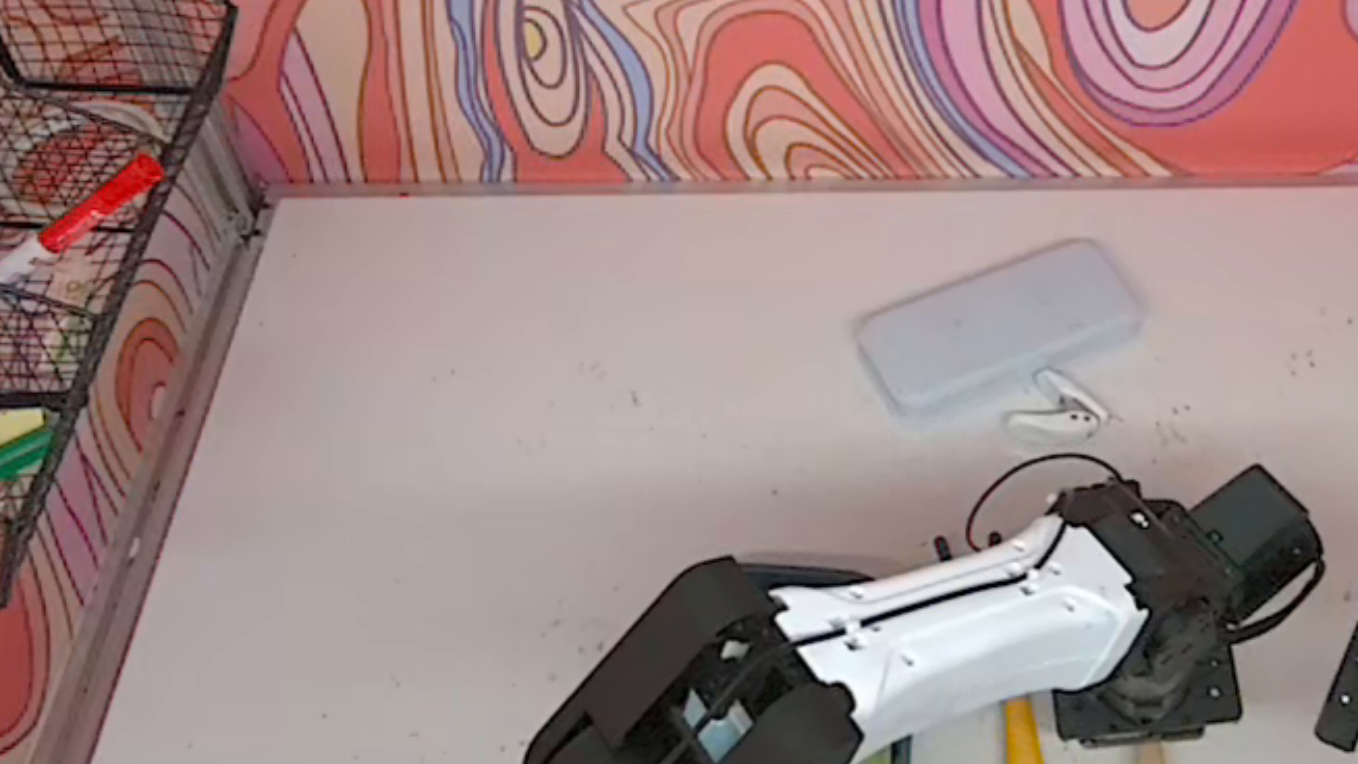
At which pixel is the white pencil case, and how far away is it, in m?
(979, 333), 1.124 m
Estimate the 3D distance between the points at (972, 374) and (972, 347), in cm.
3.5
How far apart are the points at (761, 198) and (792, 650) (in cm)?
76.3
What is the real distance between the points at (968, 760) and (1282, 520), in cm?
29.0
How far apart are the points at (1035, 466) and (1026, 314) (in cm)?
26.8
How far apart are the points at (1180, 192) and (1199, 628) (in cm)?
63.2
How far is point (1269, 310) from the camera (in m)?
1.15
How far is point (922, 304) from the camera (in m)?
1.13
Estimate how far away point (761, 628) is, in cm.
56.2
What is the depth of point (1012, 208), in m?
1.28
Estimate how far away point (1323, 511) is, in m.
0.76
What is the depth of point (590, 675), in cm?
56.7
